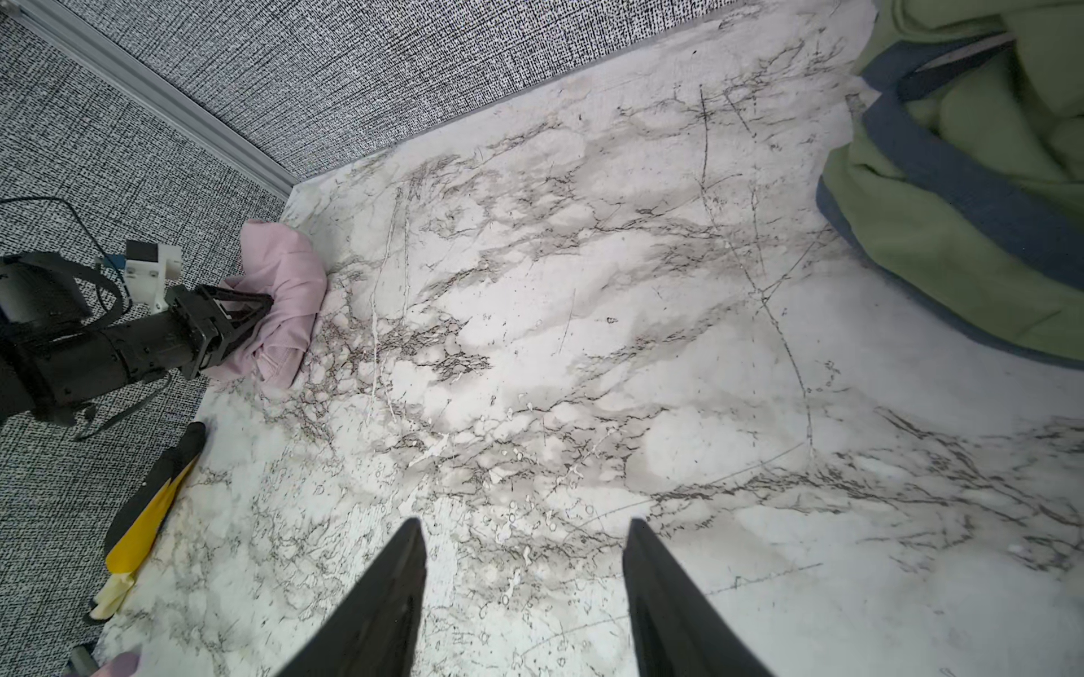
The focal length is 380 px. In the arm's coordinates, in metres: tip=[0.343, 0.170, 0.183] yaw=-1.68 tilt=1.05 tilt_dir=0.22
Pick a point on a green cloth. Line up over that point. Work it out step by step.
Green cloth: pixel (905, 224)
Spot straight below the gripper: (664, 541)
Gap right in the image ≈ 0.142 m
Gap up in the image ≈ 0.119 m
Image right, in the arm's axes = (cos(yaw), sin(yaw)) = (cos(-1.68), sin(-1.68)) = (-0.109, -0.994)
Image up, in the arm's axes = (-sin(yaw), cos(yaw)) = (0.994, -0.109)
Move = gap right × image right + gap up × image up = 0.142 × (-0.109, -0.994) + 0.119 × (0.994, -0.109) = (0.103, -0.154) m
Goal = tip + move = (0.343, 0.170) + (0.103, -0.154) = (0.446, 0.016) m
Length of the move = √(0.103² + (-0.154)²) = 0.185 m
Lined up before moving (within 0.02 m)? 0.185 ≥ 0.02, so no
